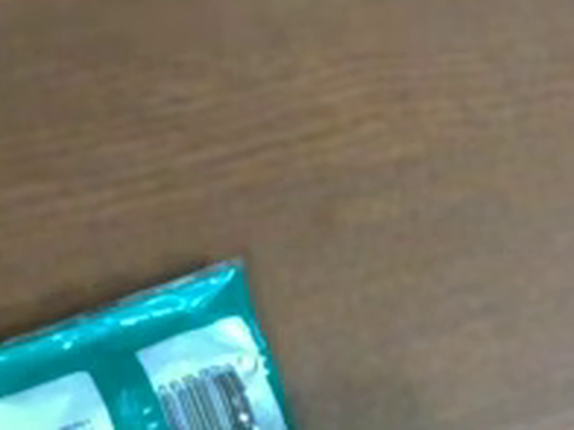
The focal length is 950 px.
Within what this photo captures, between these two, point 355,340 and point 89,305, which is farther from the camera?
point 355,340

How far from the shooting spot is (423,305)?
0.43 m

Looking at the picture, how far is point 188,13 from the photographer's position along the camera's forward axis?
16.86 inches

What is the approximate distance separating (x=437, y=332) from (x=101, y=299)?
14.9cm

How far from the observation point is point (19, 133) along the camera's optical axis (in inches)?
15.18

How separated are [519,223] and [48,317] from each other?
0.22 meters

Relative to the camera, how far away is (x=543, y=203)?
0.47 meters

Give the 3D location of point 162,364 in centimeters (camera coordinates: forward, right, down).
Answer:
(36.6, -4.9, 5.8)

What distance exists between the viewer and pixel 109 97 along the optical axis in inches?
15.91

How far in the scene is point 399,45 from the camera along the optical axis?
464 millimetres

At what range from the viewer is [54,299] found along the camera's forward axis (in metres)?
0.37

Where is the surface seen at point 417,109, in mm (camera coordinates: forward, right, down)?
(458, 57, -49)

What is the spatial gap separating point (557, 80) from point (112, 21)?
219 mm

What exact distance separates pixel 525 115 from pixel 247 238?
0.15 metres

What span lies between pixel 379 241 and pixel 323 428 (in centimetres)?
8.6

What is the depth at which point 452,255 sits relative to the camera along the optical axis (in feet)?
1.46

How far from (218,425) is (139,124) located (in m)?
0.13

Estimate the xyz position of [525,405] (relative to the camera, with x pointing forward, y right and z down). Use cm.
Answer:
(43.9, 10.0, 8.2)

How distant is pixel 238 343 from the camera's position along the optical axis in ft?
1.26
